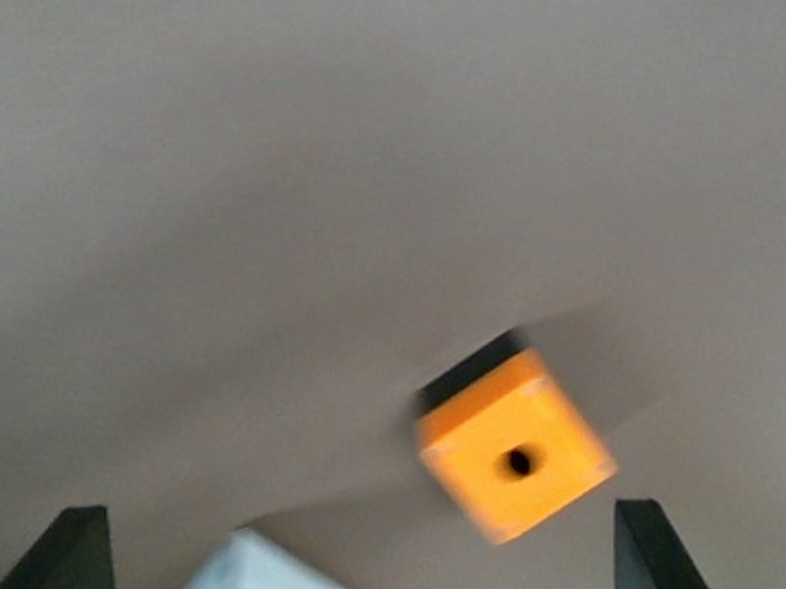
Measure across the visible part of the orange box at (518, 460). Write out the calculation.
Physical span ≈ 9.7 cm
Opposite edges: (454, 370), (554, 511)
Span in pixels = sqrt((554 - 454)^2 + (511 - 370)^2) = 173 px
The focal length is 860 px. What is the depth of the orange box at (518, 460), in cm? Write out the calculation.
Depth = focal length * physical span / span in pixels = 860 * 9.7 / 173 = 48.2 cm
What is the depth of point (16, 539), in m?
0.52
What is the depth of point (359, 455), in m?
0.52
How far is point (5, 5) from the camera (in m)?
0.43
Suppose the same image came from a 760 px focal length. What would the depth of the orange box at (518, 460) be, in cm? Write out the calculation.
Depth = focal length * physical span / span in pixels = 760 * 9.7 / 173 = 42.6 cm
